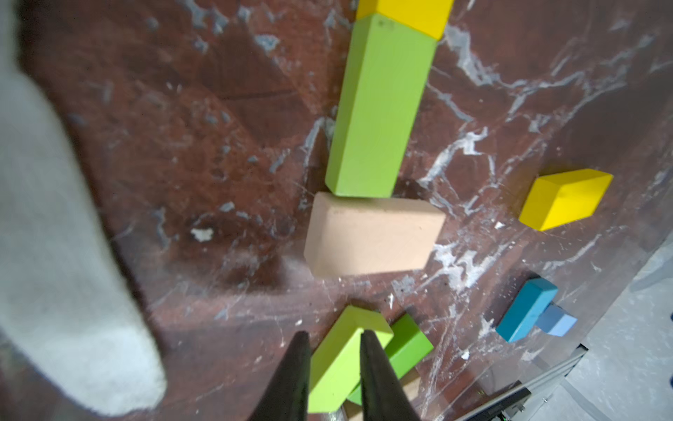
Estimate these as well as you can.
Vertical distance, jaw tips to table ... 0.026 m.
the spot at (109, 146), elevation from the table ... 0.000 m.
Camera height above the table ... 0.081 m.
